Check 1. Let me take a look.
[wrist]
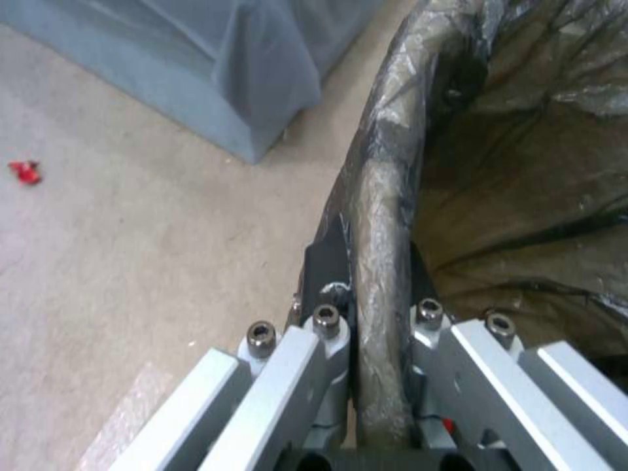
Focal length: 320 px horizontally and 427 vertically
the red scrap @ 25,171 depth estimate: 637 mm
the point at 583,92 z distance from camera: 175 mm
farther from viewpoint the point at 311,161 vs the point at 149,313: The point at 311,161
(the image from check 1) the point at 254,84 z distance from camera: 491 mm
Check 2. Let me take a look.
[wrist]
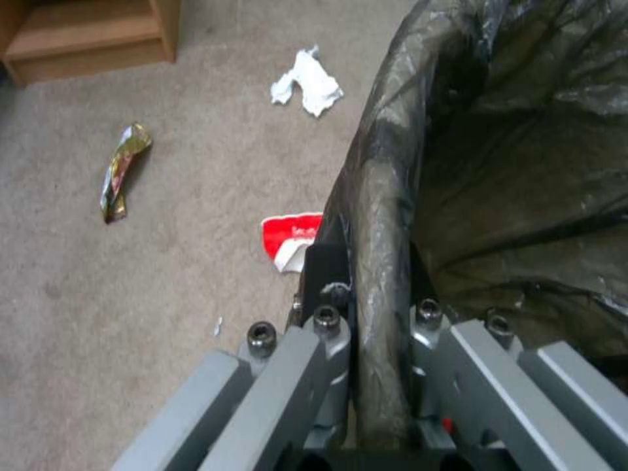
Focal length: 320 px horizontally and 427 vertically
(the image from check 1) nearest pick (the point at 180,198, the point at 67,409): The point at 67,409
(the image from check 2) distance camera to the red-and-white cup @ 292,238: 537 mm
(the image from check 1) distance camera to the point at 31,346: 481 mm
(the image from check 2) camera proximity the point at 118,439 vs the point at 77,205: The point at 118,439
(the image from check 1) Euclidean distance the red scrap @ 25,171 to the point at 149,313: 388 mm
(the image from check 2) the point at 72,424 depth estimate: 446 mm
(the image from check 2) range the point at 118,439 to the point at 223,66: 682 mm
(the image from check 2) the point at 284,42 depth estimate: 889 mm
